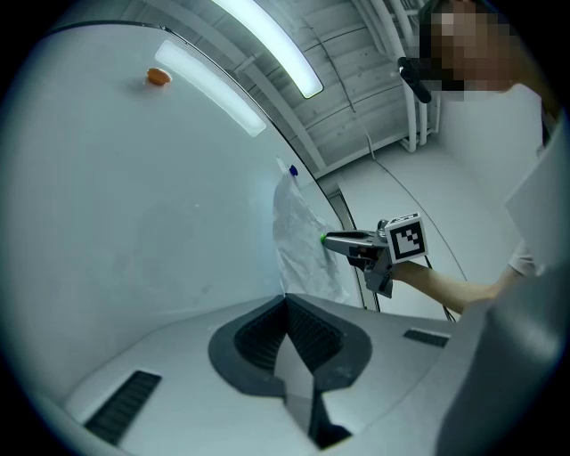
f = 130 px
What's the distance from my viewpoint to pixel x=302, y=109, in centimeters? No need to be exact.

Depth: 115 cm.

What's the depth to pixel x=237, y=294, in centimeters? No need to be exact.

Its depth is about 11 cm.

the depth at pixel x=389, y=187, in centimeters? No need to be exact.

That's 131 cm.

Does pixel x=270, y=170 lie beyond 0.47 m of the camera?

No

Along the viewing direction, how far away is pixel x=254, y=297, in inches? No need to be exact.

The depth is 5 in.

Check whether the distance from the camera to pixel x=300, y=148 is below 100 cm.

No

